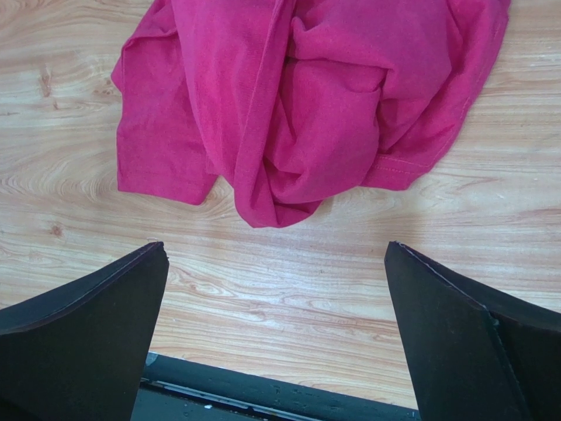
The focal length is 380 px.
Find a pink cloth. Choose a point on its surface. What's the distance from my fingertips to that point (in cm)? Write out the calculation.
Where the fingertips would meet: at (274, 252), depth ≈ 14.9 cm
Pink cloth: at (302, 97), depth ≈ 26.8 cm
Forward = object depth − fingertip depth = 26.8 − 14.9 = 11.9 cm
Right of the fingertips ≈ 2.0 cm
Down from the fingertips ≈ -9.7 cm
Distance = √(forward² + right² + down²) = √(11.9² + 2.0² + (-9.7)²) = 15.5 cm
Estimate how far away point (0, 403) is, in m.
0.063
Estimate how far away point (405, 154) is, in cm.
28.4
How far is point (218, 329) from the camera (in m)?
0.360
